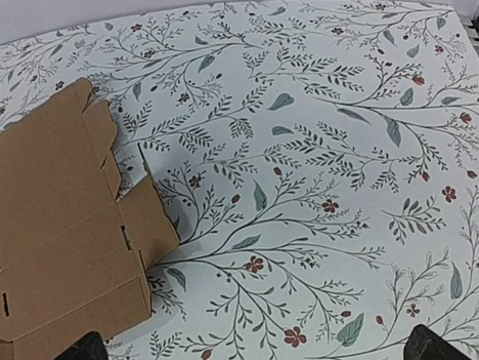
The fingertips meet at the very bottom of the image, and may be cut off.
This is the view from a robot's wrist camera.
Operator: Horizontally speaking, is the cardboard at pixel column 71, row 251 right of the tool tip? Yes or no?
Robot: no
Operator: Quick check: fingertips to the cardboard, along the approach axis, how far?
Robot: 0.206m
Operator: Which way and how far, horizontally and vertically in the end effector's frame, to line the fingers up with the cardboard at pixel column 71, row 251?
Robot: left: 0.192m, down: 0.128m
